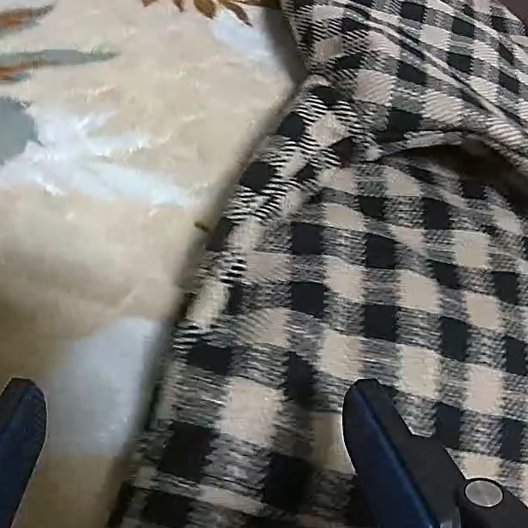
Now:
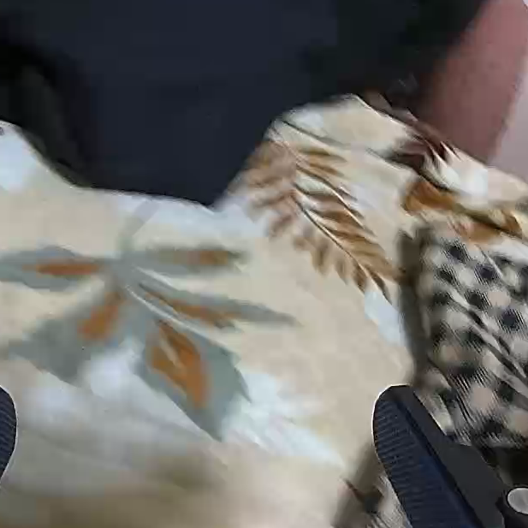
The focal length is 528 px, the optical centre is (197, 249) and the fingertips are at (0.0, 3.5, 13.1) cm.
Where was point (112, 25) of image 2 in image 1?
out of view
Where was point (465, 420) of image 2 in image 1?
[360, 119]
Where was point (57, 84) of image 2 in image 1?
out of view
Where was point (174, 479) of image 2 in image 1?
out of view
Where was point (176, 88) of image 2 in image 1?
out of view
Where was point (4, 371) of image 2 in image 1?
out of view
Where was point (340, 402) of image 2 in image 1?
[181, 131]
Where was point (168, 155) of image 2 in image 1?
out of view
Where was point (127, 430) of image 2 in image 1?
out of view
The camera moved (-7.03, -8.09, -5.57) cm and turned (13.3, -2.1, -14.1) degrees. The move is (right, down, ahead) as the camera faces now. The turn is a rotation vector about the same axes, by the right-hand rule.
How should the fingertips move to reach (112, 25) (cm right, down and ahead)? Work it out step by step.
Match in image 1: out of view, so can't triangulate
Depth ~ 32.0 cm
Right of the camera ~ -5.5 cm
Down from the camera ~ -14.7 cm
From the fingertips = (right, down, depth) - fingertips = (-5.5, -14.7, 32.0) - (0.0, 3.5, 13.1) = (-5.5, -18.2, 18.9) cm
Between the fingers? no
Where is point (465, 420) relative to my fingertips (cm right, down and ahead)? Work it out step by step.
Match in image 1: (360, 119)
Lens distortion: too large to triangulate
Depth ~ 25.3 cm
Right of the camera ~ 14.8 cm
Down from the camera ~ 9.4 cm
From the fingertips = (right, down, depth) - fingertips = (14.8, 9.4, 25.3) - (0.0, 3.5, 13.1) = (14.8, 5.9, 12.2) cm
Between the fingers? no
